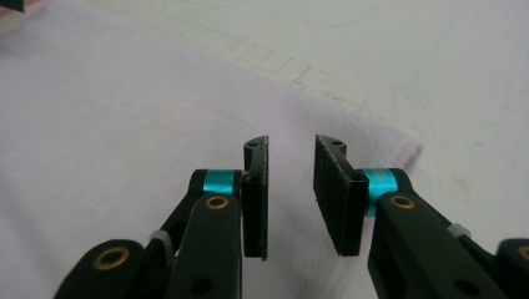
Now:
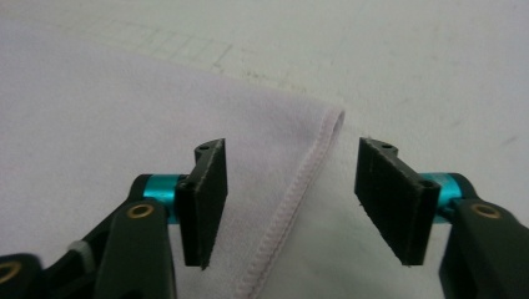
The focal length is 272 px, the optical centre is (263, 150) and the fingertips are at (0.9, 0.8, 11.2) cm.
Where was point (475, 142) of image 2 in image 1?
out of view
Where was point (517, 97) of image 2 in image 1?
out of view
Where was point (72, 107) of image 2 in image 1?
[165, 102]
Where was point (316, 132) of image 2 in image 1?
[390, 156]
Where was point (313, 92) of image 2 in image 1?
[390, 123]
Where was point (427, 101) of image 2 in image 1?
[500, 148]
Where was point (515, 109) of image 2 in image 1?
out of view
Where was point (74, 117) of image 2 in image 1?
[167, 111]
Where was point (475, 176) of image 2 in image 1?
out of view
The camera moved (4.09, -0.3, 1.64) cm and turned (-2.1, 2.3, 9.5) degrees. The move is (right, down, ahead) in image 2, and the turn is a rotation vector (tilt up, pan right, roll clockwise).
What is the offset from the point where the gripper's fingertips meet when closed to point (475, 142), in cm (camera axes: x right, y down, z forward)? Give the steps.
Match in image 1: out of view, so can't triangulate
Estimated depth ≈ 12.9 cm
Right of the camera = (x - centre x) · depth / focal length = (475 - 263) · 12.9 / 272 = 10.1 cm
Down from the camera = (y - centre y) · depth / focal length = (142 - 150) · 12.9 / 272 = -0.4 cm
From the fingertips = (right, down, depth) - fingertips = (10.1, -0.4, 12.9) - (0.9, 0.8, 11.2) = (9.2, -1.2, 1.7) cm
Between the fingers? no
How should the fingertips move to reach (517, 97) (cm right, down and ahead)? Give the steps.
Match in image 1: out of view, so can't triangulate
Estimated depth ≈ 14.0 cm
Right of the camera = (x - centre x) · depth / focal length = (517 - 263) · 14.0 / 272 = 13.1 cm
Down from the camera = (y - centre y) · depth / focal length = (97 - 150) · 14.0 / 272 = -2.7 cm
From the fingertips = (right, down, depth) - fingertips = (13.1, -2.7, 14.0) - (0.9, 0.8, 11.2) = (12.2, -3.5, 2.8) cm
Between the fingers? no
